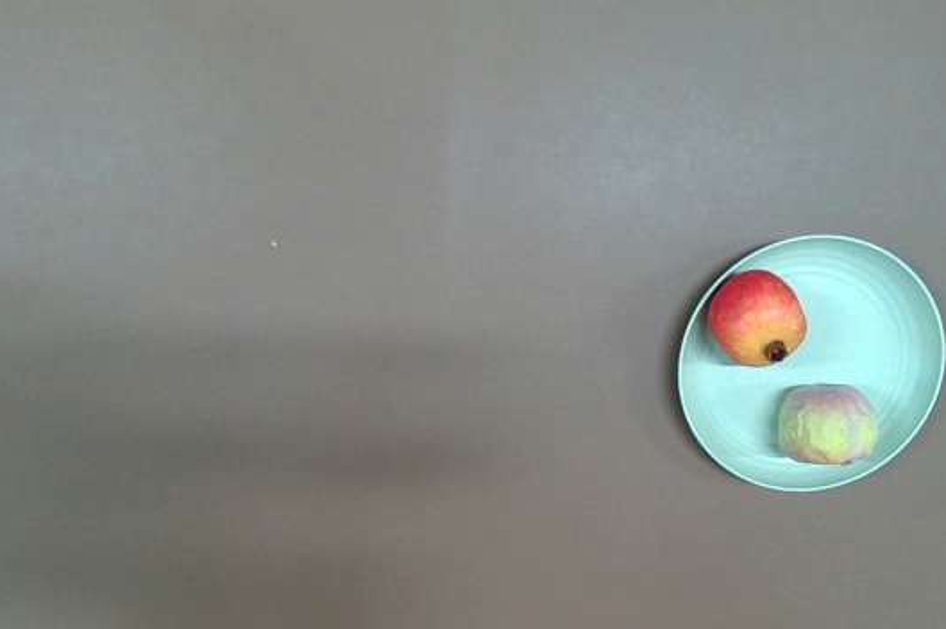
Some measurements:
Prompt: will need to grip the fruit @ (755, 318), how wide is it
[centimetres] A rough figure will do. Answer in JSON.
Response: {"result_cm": 8}

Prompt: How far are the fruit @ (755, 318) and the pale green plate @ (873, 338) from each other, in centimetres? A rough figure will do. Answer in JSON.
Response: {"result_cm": 13}

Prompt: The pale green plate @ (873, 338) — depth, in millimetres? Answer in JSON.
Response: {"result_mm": 600}

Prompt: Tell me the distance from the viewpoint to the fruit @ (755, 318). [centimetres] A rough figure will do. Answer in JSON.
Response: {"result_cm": 55}

